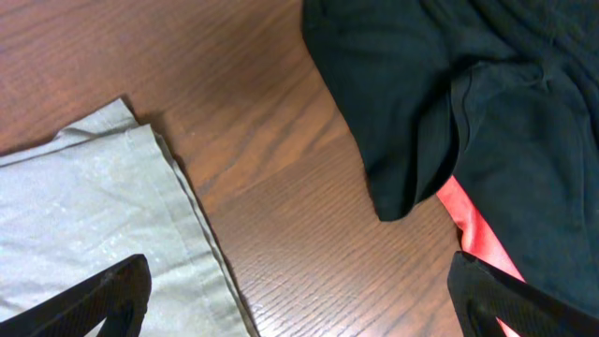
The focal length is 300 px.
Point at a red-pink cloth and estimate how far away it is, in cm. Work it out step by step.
Pixel: (481, 243)
Edge pixels: (462, 246), (490, 227)
Size in the image = √((490 − 462)² + (246 − 227)²) = 34 px
True size ≈ 2.7 cm
Distance from the camera = focal length × true size / size in the image = 300 × 2.7 / 34 = 23.8 cm
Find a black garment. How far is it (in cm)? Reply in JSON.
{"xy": [460, 78], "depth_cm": 23.6}
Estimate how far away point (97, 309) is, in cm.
7.1
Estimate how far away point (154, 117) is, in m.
0.241
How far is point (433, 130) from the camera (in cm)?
23.3
